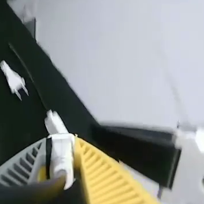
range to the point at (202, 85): 91.5 cm.
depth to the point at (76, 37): 122.3 cm.
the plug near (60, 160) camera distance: 10.9 cm.
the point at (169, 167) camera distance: 14.6 cm.
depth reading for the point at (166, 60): 99.4 cm.
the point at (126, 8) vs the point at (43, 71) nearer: The point at (43, 71).
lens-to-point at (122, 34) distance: 111.5 cm.
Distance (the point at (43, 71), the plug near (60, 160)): 40.9 cm.
